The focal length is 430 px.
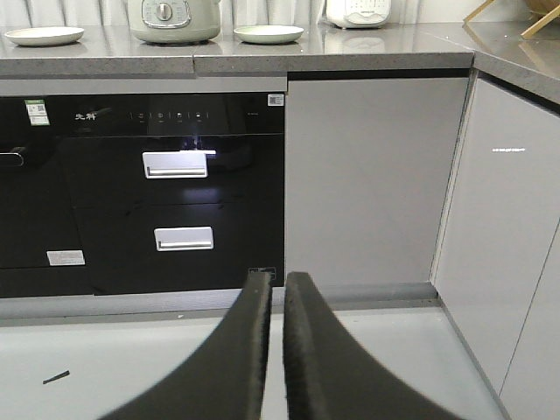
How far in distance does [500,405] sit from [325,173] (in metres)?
0.752

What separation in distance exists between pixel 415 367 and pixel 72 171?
1112 millimetres

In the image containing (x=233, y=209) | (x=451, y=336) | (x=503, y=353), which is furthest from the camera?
(x=451, y=336)

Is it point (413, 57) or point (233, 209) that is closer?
point (413, 57)

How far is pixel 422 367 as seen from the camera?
1.285 meters

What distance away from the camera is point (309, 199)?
4.137ft

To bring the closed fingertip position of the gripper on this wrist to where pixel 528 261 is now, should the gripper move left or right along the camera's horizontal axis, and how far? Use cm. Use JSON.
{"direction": "right", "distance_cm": 51.9}

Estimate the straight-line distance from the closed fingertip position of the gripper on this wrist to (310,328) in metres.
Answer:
0.036

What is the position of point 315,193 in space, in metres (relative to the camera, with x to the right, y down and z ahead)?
(0.103, -0.013, 1.253)

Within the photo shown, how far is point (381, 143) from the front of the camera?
1.187 m

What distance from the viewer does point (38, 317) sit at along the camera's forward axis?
1.398m

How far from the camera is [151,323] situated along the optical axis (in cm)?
145.7

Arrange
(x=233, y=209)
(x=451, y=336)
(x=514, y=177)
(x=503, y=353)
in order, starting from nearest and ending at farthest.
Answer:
(x=514, y=177) < (x=503, y=353) < (x=233, y=209) < (x=451, y=336)

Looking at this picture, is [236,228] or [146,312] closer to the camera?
[236,228]

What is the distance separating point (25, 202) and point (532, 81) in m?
1.263

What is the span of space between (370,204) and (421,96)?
332 millimetres

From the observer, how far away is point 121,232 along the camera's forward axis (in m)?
1.285

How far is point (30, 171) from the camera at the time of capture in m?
1.160

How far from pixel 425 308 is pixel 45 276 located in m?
1.227

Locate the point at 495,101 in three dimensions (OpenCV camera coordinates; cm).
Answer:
(49.0, -22.0, 100.1)

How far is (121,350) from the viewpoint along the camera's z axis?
1.357m

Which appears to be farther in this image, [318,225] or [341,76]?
[318,225]

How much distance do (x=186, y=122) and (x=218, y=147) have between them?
104mm

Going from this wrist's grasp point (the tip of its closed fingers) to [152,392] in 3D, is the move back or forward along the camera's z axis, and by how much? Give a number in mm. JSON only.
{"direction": "back", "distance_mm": 54}

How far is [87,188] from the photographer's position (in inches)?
47.70

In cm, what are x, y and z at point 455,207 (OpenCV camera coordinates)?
(50.0, 2.7, 125.1)

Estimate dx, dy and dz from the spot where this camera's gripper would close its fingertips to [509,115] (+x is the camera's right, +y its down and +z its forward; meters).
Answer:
(0.494, -0.210, 0.827)
